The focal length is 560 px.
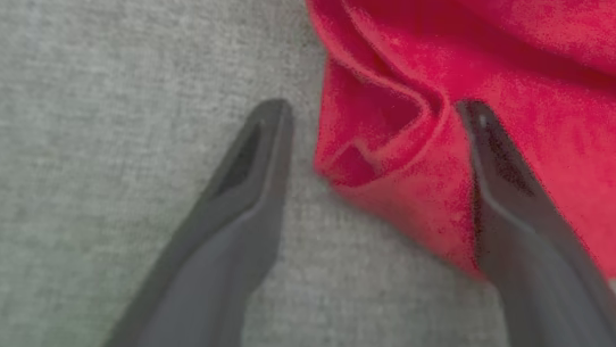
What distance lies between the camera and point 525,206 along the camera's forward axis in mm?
78

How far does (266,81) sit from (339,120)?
15mm

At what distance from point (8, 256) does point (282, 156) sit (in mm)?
43

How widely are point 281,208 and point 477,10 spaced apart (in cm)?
4.8

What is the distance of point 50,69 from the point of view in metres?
0.10

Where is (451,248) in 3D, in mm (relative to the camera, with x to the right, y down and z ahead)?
(23, 12, 89)

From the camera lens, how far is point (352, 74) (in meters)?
0.10

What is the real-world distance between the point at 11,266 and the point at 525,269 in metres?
0.07

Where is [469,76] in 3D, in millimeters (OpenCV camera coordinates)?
(30, -18, 100)

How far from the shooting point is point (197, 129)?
97 mm

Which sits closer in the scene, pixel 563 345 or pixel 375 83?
pixel 563 345

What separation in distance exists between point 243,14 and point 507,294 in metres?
0.07

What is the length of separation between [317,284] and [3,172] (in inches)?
2.06

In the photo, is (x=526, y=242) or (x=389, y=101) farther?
(x=389, y=101)

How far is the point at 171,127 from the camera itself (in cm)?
9.6

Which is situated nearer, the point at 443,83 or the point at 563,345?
the point at 563,345

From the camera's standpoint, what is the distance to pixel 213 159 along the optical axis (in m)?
0.10

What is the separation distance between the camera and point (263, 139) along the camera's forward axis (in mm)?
89

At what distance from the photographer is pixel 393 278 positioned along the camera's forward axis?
91 mm

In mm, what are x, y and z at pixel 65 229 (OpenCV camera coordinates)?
(-37, 8, 93)

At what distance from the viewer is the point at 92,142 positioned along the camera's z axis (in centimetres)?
9.6
